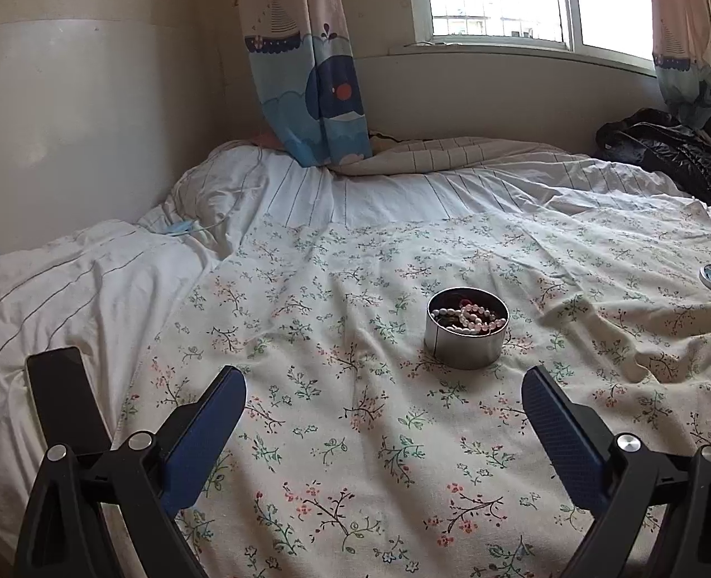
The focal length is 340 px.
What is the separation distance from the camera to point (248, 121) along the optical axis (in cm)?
122.4

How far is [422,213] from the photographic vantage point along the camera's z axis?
0.789m

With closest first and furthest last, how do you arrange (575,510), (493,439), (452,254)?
(575,510) → (493,439) → (452,254)

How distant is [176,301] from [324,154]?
2.573 feet

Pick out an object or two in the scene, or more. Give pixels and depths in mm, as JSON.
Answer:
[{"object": "floral bedspread", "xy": [384, 468], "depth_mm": 262}]

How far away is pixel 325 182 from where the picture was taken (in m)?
0.958

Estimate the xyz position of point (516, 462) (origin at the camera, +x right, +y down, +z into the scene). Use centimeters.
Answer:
(13.5, 15.2, 24.6)

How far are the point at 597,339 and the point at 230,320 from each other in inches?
19.03

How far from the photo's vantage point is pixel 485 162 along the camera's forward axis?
37.93 inches

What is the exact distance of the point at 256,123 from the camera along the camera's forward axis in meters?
1.223

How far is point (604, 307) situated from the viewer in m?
0.369

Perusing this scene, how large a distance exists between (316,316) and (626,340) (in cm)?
41.3

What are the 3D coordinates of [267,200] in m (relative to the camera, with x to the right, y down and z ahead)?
(-0.216, -0.213, 0.801)

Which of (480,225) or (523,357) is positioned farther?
(480,225)

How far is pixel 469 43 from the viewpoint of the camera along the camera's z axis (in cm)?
98.6

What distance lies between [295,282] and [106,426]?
358 millimetres

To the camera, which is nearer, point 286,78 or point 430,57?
point 286,78

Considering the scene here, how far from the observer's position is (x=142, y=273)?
435mm
